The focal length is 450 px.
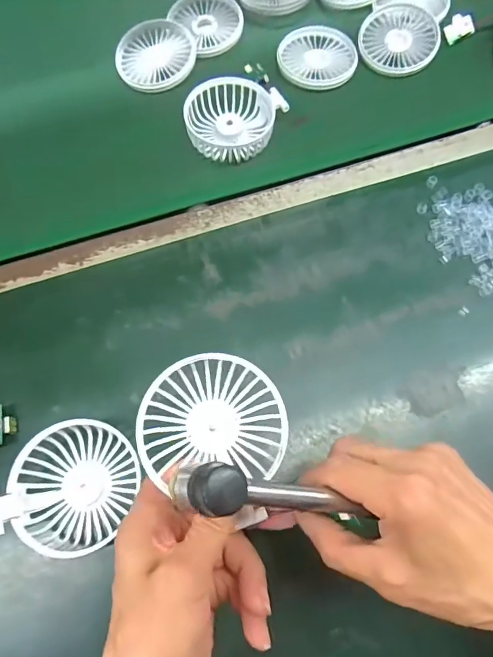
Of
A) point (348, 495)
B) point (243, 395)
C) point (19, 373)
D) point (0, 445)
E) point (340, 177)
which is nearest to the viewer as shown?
point (348, 495)

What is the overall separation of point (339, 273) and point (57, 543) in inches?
12.21

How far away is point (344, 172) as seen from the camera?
0.447 meters

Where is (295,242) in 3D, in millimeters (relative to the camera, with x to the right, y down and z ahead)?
(45, -79, 414)

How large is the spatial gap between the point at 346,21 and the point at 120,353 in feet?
1.528

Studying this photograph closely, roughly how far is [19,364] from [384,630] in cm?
34.3

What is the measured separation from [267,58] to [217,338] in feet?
1.087

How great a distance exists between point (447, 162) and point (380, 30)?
18.8cm

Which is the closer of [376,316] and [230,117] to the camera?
[376,316]

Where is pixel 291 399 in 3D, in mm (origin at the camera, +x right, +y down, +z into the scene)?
(37, 58, 369)

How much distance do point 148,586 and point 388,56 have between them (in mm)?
552

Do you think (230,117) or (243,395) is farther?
(230,117)

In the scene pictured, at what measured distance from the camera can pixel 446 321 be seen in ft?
1.284

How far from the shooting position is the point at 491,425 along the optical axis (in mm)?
367

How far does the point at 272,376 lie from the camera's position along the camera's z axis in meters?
0.375

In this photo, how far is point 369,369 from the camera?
1.244ft

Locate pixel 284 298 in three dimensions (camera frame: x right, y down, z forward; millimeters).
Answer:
(33, -27, 397)

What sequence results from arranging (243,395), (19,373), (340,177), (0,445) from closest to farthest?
1. (243,395)
2. (0,445)
3. (19,373)
4. (340,177)

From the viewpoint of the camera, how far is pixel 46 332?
387 millimetres

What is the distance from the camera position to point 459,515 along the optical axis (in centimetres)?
21.3

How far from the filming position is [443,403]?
370 mm

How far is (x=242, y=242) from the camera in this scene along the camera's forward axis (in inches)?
16.31

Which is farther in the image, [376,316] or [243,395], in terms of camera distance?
[376,316]
